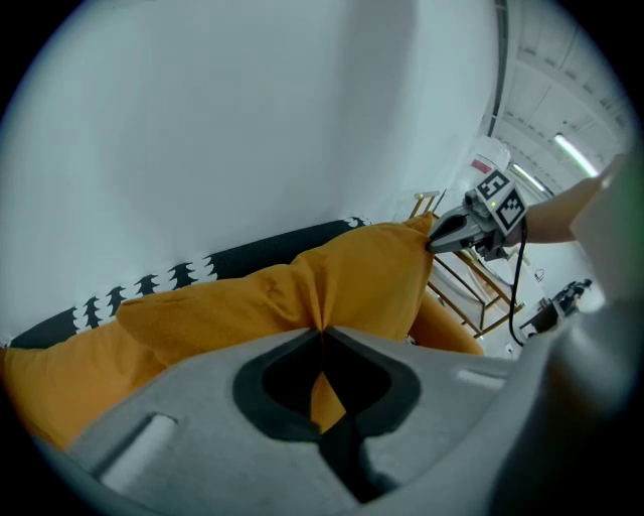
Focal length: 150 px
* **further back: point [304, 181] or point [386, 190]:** point [386, 190]
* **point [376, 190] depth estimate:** 0.486 m
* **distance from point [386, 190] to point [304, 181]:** 0.377 m
